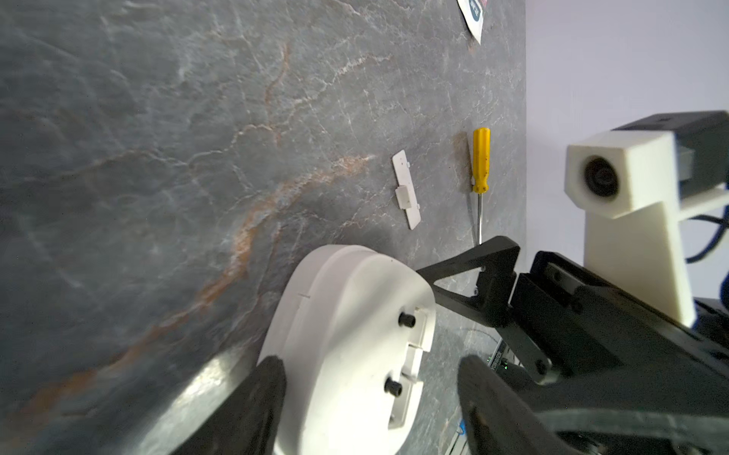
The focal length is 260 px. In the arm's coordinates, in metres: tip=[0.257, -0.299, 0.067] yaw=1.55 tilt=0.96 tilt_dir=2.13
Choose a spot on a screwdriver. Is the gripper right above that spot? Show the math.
Screwdriver: pixel (481, 165)
Going straight down, the gripper lands at: (349, 360)
Error right in the picture ≈ 0.229 m
Error up in the picture ≈ 0.110 m
Picture right, in the arm's axes = (cos(yaw), sin(yaw)) = (cos(1.55), sin(1.55)) = (0.021, 1.000)
Picture up, in the arm's axes = (-sin(yaw), cos(yaw)) = (-1.000, 0.021)
Move = error right · picture right + error up · picture up = 0.229 · (0.021, 1.000) + 0.110 · (-1.000, 0.021) = (-0.105, 0.231) m
Goal = tip + move = (0.257, -0.299) + (-0.105, 0.231) = (0.152, -0.068) m
Distance to move = √((-0.105)² + 0.231²) = 0.254 m
Lined up (within 0.02 m)? 0.254 ≥ 0.02, so no
